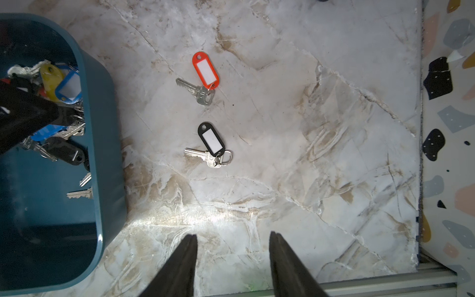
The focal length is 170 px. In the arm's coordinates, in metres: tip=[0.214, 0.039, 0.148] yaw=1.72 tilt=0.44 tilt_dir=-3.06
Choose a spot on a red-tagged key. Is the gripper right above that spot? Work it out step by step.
Red-tagged key: pixel (201, 63)
Going straight down, the gripper lands at: (232, 184)
Gap right in the image ≈ -0.041 m
Gap up in the image ≈ 0.151 m
Image right, in the arm's axes = (cos(yaw), sin(yaw)) = (cos(1.72), sin(1.72)) = (-0.149, 0.989)
Image up, in the arm's axes = (-sin(yaw), cos(yaw)) = (-0.989, -0.149)
Move = gap right × image right + gap up × image up = -0.041 × (-0.149, 0.989) + 0.151 × (-0.989, -0.149) = (-0.143, -0.063) m
New position = tip + move = (0.214, 0.039) + (-0.143, -0.063) = (0.071, -0.024) m
Distance to move = √((-0.143)² + (-0.063)²) = 0.156 m
Lined up (within 0.02 m)? 0.156 ≥ 0.02, so no
